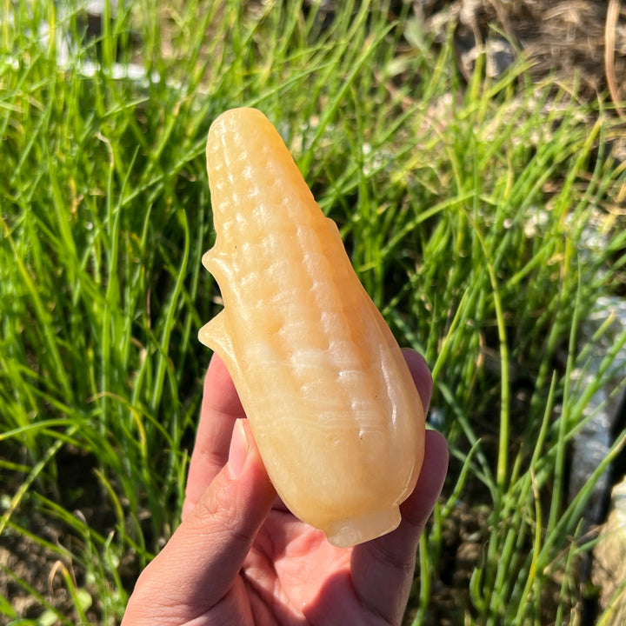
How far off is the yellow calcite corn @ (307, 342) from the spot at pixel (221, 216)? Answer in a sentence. That's roughly 4.4 centimeters.
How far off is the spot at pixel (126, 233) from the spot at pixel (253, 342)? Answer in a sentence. That's roughly 11.2 centimeters.
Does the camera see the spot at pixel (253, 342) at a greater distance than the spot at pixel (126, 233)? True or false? false
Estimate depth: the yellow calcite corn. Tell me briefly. 27.7 centimeters, roughly.
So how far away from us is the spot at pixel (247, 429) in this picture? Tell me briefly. 28.9 centimeters, roughly.
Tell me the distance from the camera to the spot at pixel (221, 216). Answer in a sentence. I'd estimate 29.0 centimeters.
